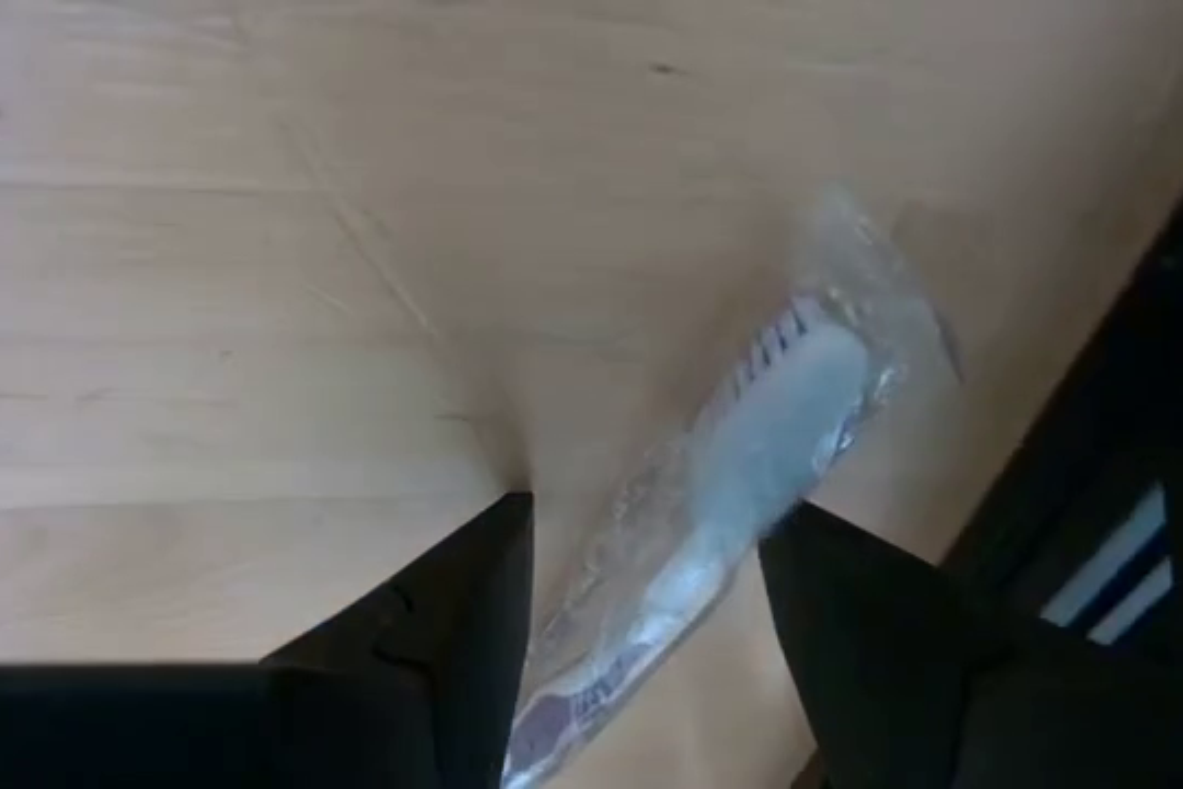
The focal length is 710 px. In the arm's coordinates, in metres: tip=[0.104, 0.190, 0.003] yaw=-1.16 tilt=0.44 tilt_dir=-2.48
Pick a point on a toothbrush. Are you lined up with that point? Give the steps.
Toothbrush: pixel (772, 428)
Spot straight below the gripper: (645, 518)
Gap right in the image ≈ 0.016 m
Gap up in the image ≈ 0.019 m
Image right, in the arm's axes = (cos(yaw), sin(yaw)) = (cos(-1.16), sin(-1.16)) = (0.399, -0.917)
Image up, in the arm's axes = (-sin(yaw), cos(yaw)) = (0.917, 0.399)
Move = gap right × image right + gap up × image up = 0.016 × (0.399, -0.917) + 0.019 × (0.917, 0.399) = (0.024, -0.007) m
Goal = tip + move = (0.104, 0.190) + (0.024, -0.007) = (0.128, 0.183) m
Distance to move = √(0.024² + (-0.007)²) = 0.025 m
Lined up (within 0.02 m)? 0.025 ≥ 0.02, so no
